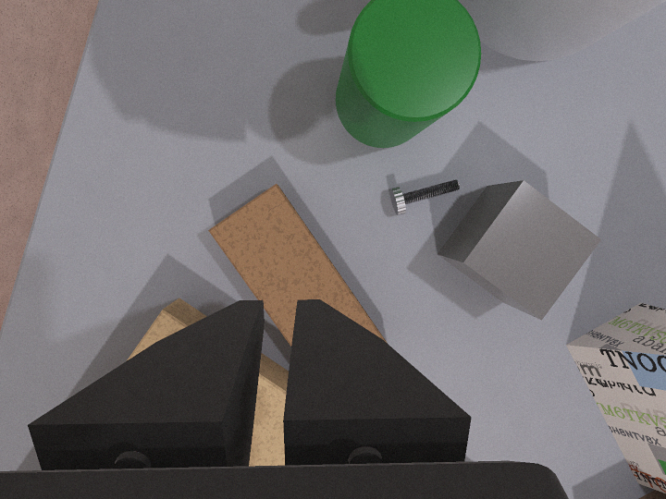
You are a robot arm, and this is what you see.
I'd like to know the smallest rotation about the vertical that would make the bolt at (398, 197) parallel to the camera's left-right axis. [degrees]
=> 15
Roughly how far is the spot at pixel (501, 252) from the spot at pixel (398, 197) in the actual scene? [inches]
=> 2
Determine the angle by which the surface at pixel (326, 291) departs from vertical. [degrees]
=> 90
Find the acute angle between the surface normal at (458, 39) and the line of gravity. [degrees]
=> 0
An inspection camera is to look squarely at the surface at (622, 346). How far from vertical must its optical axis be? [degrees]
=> 90
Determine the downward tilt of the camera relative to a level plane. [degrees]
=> 85
